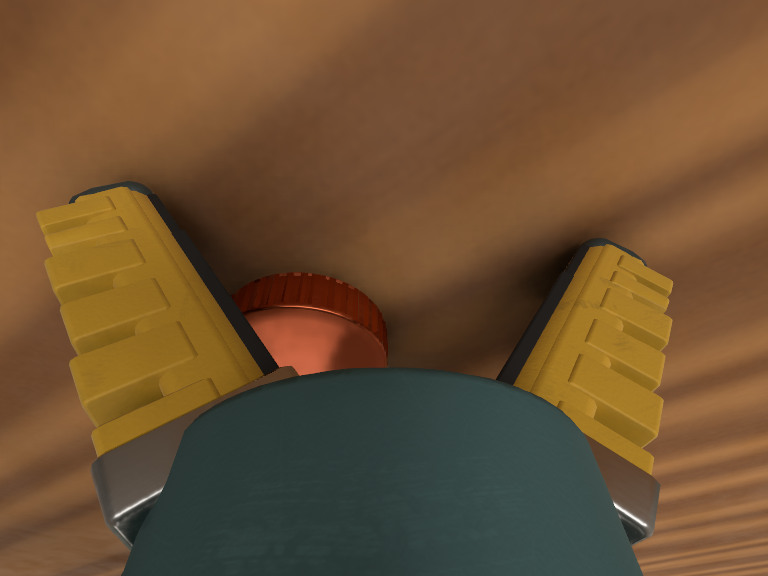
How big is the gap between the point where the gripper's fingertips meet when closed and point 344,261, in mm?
11

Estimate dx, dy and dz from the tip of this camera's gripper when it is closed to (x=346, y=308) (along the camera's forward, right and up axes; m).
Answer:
(0.003, -0.009, -0.016)

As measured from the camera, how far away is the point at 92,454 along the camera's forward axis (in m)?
0.20

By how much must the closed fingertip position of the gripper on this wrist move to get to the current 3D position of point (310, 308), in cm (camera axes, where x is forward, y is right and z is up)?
(-0.2, -1.9, -1.5)

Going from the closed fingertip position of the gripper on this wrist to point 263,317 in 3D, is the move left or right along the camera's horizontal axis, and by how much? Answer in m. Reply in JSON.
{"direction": "left", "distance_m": 0.033}

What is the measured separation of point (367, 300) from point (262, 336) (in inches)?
1.36

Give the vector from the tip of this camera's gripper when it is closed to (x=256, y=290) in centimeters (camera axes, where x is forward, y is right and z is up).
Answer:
(0.5, -3.7, -1.0)

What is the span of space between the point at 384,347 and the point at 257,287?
0.146 feet

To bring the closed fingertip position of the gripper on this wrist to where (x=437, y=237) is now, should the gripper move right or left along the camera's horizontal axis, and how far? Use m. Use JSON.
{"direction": "right", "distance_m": 0.018}

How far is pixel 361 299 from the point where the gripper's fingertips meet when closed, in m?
0.02

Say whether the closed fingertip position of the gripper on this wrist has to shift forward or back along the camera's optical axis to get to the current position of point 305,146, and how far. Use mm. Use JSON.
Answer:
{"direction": "back", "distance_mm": 20}

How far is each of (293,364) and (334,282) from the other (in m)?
0.03

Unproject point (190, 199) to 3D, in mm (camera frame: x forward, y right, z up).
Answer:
(107, -52, 24)

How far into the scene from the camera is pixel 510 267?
0.13 metres

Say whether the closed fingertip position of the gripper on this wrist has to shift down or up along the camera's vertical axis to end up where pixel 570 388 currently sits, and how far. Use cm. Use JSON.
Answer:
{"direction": "down", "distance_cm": 2.7}

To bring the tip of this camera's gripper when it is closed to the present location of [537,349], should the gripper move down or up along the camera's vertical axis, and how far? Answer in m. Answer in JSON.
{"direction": "down", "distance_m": 0.022}

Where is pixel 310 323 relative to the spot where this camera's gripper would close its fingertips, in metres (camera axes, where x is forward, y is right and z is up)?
(0.002, -0.019, -0.020)

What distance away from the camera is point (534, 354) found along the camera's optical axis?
79 millimetres

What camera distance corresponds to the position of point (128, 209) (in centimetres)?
8.9

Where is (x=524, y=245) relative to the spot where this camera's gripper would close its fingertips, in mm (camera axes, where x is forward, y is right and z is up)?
(3, 45, 3)
